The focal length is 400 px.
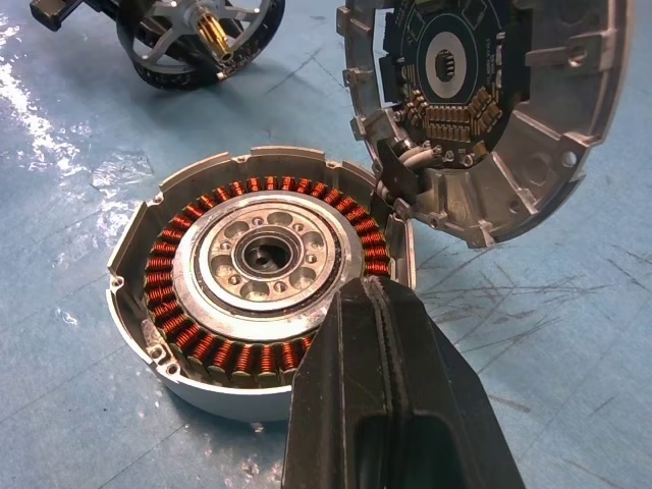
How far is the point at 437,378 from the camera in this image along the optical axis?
6.4 centimetres

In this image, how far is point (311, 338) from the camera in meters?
0.12

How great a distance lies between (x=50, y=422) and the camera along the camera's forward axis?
0.13m

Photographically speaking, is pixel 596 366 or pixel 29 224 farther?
pixel 29 224

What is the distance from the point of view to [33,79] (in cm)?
25.2

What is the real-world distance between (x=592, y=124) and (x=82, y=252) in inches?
7.06

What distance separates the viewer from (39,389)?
13.3 cm

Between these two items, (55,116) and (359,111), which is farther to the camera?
(55,116)

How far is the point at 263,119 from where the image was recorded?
22.3 cm

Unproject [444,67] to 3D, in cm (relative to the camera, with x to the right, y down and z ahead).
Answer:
(3.3, -4.7, 10.6)

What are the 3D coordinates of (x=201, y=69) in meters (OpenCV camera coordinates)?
(-0.068, -0.101, 0.232)

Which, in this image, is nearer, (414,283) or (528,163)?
(528,163)

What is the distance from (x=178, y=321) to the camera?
12.0 centimetres

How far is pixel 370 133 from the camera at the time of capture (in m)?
0.14

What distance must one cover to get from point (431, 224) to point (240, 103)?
155 millimetres

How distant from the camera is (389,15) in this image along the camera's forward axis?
12.0 cm

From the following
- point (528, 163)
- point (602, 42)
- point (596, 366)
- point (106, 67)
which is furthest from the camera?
point (106, 67)

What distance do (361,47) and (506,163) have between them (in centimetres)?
6.7

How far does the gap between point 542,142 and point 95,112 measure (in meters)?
0.23

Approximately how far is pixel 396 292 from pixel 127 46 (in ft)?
0.68

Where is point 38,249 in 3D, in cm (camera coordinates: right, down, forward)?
(-11.9, 0.2, 17.0)

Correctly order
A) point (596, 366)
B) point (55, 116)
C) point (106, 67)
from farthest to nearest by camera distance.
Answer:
point (106, 67)
point (55, 116)
point (596, 366)

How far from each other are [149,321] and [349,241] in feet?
0.23
